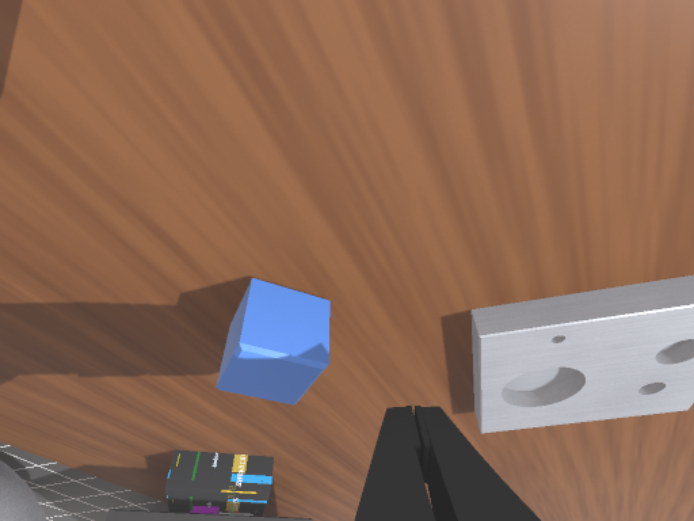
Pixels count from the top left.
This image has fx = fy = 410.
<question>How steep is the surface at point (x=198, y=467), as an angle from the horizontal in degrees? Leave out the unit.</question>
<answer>90</answer>
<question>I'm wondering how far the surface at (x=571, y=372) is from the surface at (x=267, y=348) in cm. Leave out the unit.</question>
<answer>11.8</answer>
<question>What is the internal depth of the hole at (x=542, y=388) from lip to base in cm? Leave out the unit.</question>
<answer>0.7</answer>
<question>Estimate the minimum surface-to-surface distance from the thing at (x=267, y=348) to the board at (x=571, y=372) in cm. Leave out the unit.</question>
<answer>4.7</answer>
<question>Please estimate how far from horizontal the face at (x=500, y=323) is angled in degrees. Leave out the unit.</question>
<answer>90</answer>
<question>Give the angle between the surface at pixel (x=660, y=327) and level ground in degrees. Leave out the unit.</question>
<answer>0</answer>
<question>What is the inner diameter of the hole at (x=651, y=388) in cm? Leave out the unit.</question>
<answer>0.9</answer>
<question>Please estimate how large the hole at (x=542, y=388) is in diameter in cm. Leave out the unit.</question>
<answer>2.9</answer>
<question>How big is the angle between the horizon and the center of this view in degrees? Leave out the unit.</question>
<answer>46</answer>
